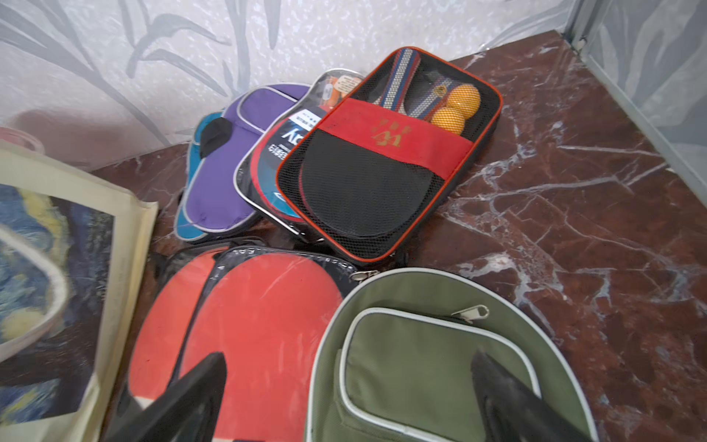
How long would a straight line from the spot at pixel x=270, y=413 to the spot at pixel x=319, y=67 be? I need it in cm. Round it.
48 centimetres
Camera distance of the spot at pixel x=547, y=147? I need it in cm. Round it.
29 centimetres
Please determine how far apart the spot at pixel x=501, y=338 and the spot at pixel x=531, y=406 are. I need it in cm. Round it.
15 centimetres
